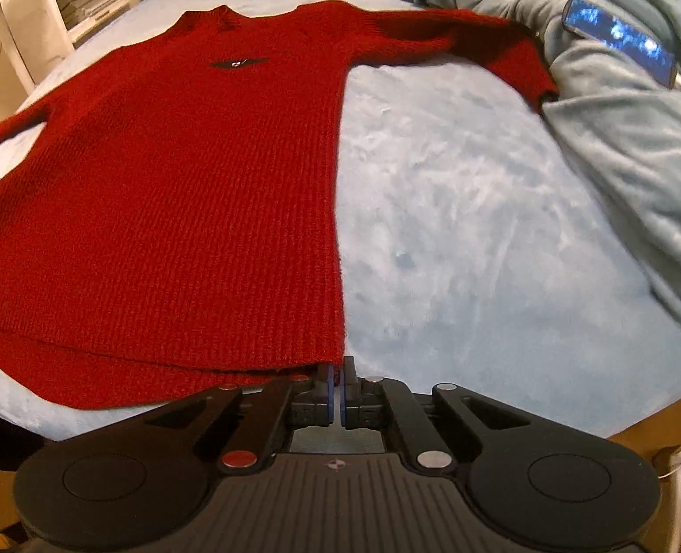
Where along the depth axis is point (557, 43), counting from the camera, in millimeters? Roughly 267 mm
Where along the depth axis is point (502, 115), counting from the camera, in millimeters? Roughly 317 mm
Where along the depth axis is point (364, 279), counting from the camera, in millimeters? Roughly 214 mm
